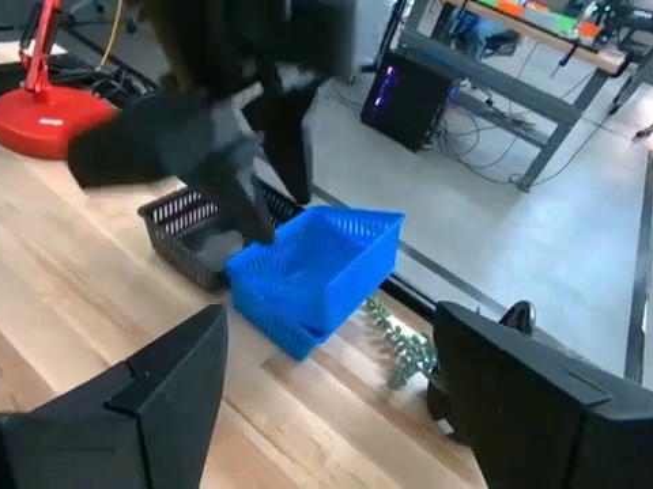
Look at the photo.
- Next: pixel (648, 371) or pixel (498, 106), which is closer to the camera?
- pixel (648, 371)
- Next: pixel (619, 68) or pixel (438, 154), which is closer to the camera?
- pixel (619, 68)
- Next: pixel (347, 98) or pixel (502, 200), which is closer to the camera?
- pixel (502, 200)
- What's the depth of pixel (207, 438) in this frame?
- approximately 0.09 m
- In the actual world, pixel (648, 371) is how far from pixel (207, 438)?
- approximately 2.47 m
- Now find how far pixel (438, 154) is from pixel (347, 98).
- approximately 0.82 m
